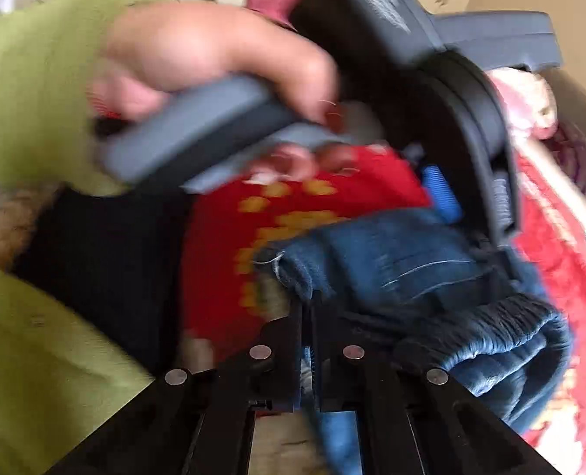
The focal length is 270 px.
**If you measured from the camera, how much farther would pixel (235, 341) be than pixel (180, 176)?**
By about 49 millimetres.

**If you measured from the camera, how much farther would pixel (378, 161) be than the pants at (389, 259)?**
By about 83 millimetres.

**If you measured from the camera, how much farther would pixel (414, 254) be than pixel (233, 53)?**
By about 76 millimetres.

**If you measured from the camera, how much farther would pixel (219, 225) be than pixel (257, 360)?**
By about 120 millimetres.

**What is the direct line distance between pixel (219, 225) and the pants at (389, 259)?**
Approximately 122 millimetres.

**Tell me how far it is between pixel (414, 254) and pixel (257, 360).**
Around 107 millimetres, point to point.

**I need the actual distance from pixel (378, 161) to pixel (180, 176), not the on-screen one.**
I get 178 millimetres.

